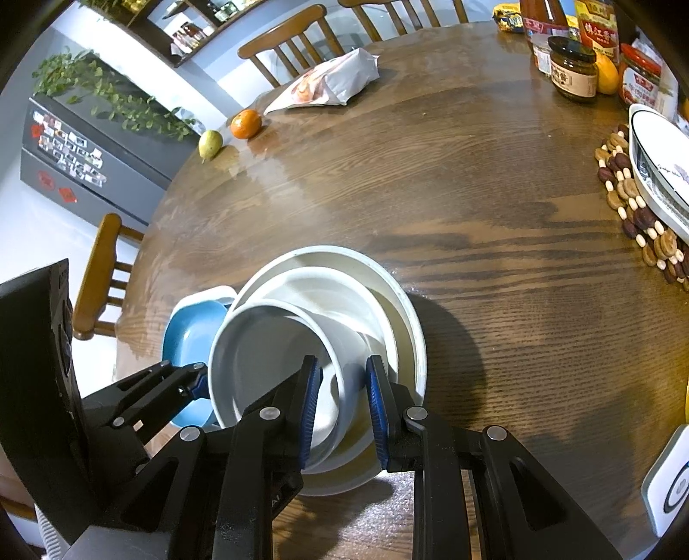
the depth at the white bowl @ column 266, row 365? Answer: Approx. 15 centimeters
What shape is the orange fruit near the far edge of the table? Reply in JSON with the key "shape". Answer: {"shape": "round"}
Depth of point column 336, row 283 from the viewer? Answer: Approx. 15 centimeters
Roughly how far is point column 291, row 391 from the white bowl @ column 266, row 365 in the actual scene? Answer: Approx. 6 centimeters
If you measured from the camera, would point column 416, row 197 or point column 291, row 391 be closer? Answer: Point column 291, row 391
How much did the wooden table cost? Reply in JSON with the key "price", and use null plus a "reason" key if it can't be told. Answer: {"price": null, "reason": "The photo doesn't show what the table cost."}
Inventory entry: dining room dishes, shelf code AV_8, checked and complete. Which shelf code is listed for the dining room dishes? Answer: The shelf code listed is AV_8.
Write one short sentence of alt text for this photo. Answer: A black gripper reaches toward stacked dishes on a wooden dining table.
